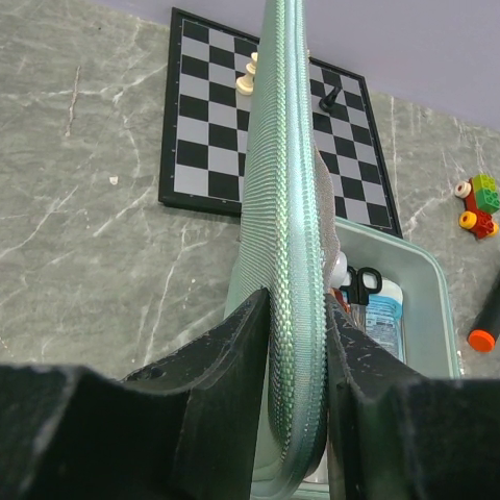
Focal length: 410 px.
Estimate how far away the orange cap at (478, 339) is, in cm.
50.1
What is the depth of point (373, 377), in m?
0.07
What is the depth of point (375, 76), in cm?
70.7
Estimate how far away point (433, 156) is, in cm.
72.2
